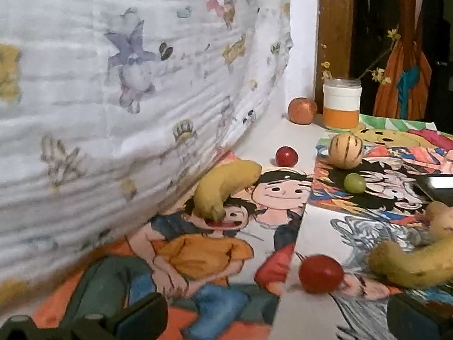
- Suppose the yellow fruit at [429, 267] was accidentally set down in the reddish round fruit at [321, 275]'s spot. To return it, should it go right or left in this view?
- right
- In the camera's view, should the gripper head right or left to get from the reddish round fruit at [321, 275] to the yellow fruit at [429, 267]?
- right
